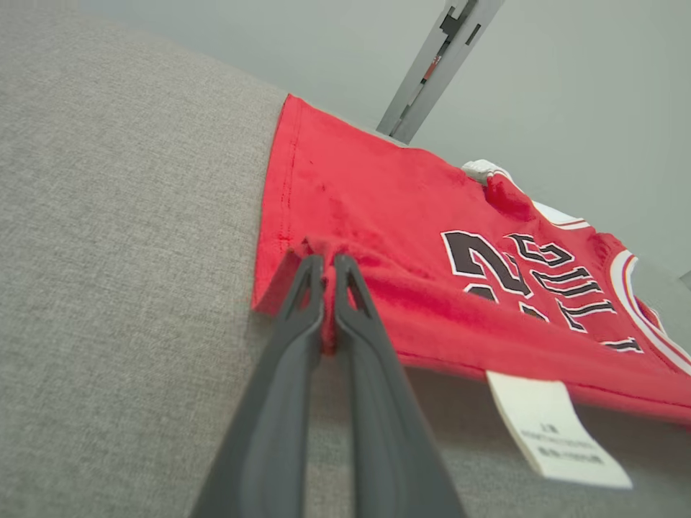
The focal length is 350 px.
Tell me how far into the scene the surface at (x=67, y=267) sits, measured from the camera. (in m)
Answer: 0.137
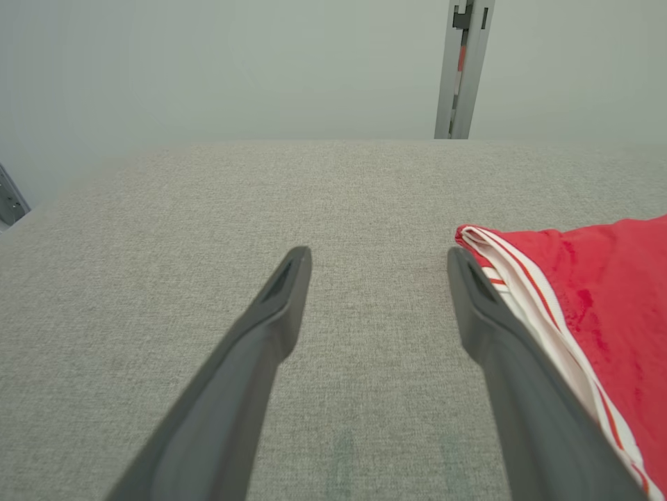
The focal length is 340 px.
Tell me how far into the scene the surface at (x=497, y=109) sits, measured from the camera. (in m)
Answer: 0.677
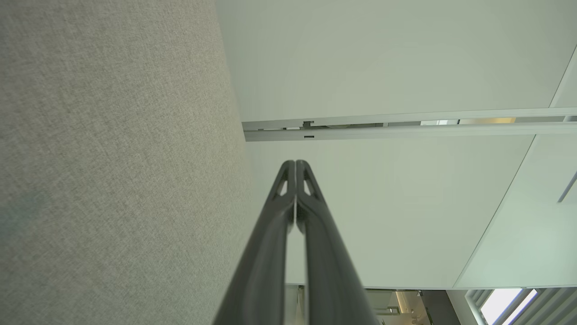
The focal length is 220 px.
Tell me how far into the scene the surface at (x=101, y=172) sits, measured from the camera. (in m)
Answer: 0.151
